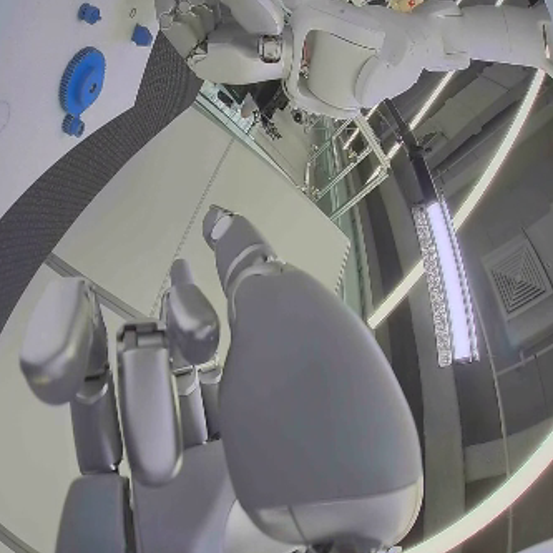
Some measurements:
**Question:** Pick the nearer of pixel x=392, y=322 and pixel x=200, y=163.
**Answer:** pixel x=200, y=163

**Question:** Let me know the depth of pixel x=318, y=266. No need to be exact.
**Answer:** 1.5 m

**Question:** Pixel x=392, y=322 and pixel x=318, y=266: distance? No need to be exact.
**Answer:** 1.7 m

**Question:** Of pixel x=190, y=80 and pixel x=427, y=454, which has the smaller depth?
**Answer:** pixel x=190, y=80

